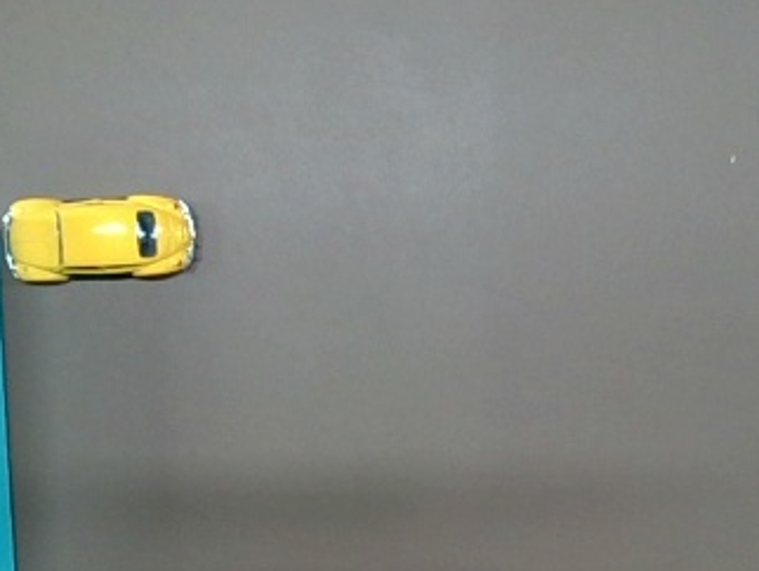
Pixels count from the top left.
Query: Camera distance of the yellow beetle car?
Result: It's 515 mm away.
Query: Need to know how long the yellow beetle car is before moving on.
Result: Probably 108 mm.
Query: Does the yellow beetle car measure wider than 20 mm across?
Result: Yep
